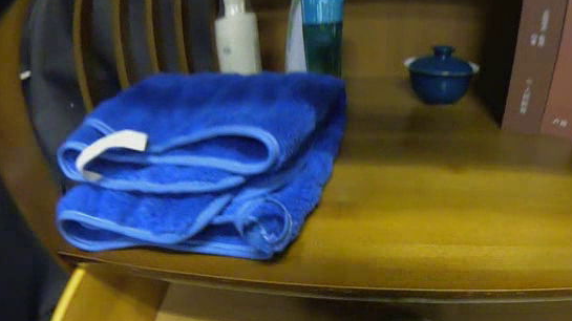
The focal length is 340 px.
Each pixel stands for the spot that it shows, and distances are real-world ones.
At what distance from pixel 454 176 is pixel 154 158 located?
196mm

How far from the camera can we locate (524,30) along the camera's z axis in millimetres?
213

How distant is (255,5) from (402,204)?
0.379 m

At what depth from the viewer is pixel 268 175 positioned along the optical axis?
190 millimetres

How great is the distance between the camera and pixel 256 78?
0.274 meters

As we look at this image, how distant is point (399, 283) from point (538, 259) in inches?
3.04

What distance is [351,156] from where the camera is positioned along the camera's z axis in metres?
0.260

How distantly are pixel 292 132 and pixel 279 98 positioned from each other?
0.047 m

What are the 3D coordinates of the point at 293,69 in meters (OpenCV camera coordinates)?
(0.000, -0.109, 0.357)

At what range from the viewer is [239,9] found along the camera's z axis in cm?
32.2

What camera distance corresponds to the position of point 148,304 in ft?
0.943

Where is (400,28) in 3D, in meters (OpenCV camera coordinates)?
(0.120, -0.194, 0.387)

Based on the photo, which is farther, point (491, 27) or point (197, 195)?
point (491, 27)

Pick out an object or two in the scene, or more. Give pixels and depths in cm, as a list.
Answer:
- folded towel (204, 158): 19.3 cm
- countertop (460, 212): 18.0 cm
- lidded container (442, 80): 29.7 cm

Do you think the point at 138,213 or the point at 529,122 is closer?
the point at 138,213

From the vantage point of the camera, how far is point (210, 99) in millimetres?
246

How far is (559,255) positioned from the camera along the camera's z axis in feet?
0.428

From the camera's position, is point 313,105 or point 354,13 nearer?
point 313,105
